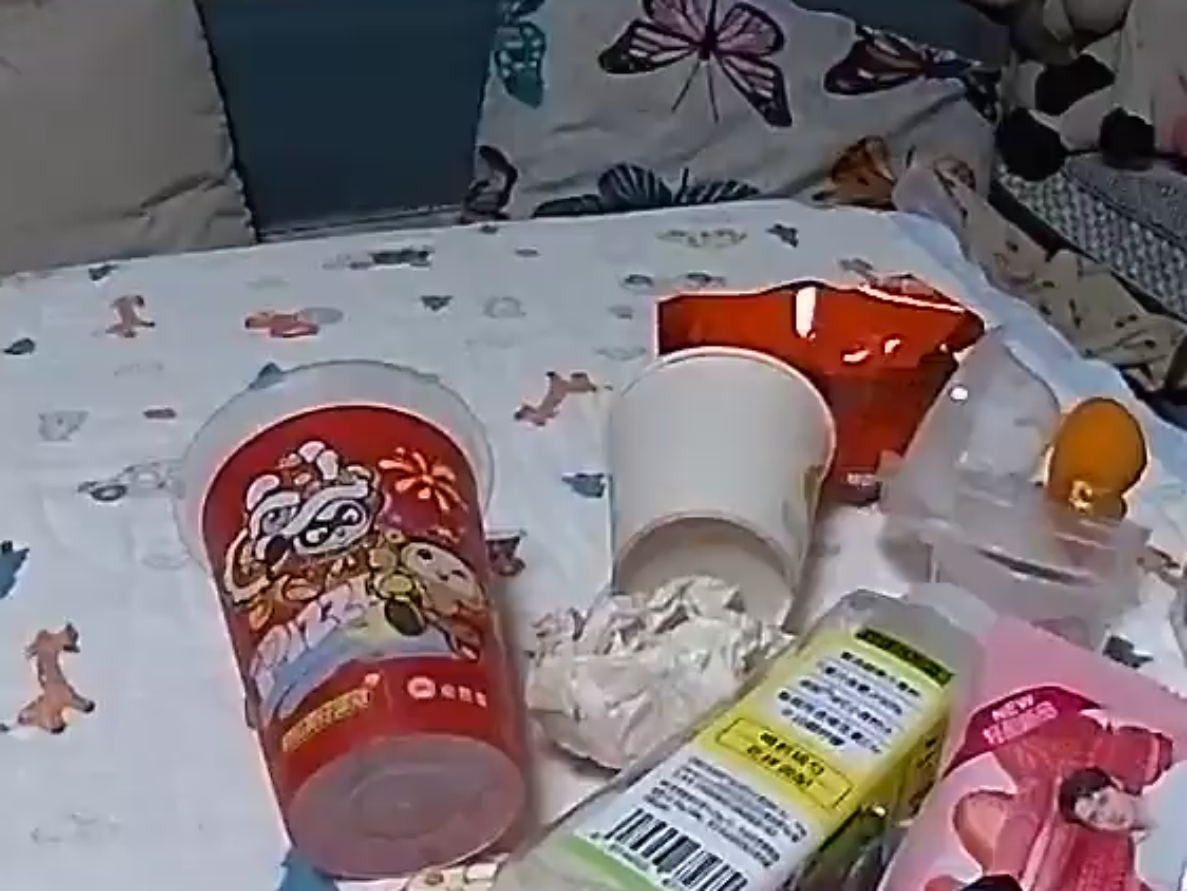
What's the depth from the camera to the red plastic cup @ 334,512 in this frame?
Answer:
It's about 31.8 centimetres away.
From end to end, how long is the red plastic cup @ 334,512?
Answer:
Around 13.5 centimetres, longest side.
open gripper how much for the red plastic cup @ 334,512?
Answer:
Roughly 6.4 centimetres.
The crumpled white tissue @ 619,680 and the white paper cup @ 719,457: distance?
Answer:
Estimated: 9.2 centimetres.
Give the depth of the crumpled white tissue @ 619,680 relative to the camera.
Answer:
30.7 centimetres, roughly.
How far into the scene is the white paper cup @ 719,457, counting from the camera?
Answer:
36.8 centimetres or so.
